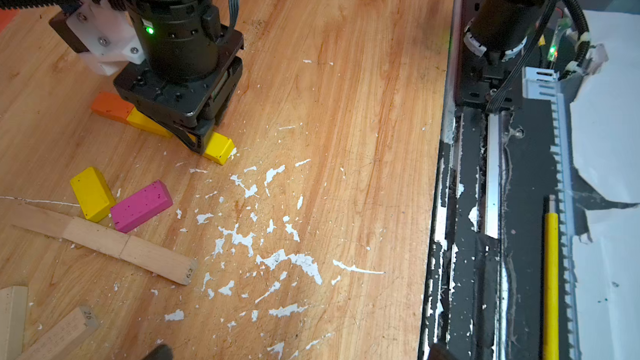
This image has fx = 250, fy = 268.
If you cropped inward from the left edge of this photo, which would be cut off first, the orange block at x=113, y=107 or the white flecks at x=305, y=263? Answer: The orange block
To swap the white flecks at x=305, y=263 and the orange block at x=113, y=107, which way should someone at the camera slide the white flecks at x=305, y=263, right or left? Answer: Left
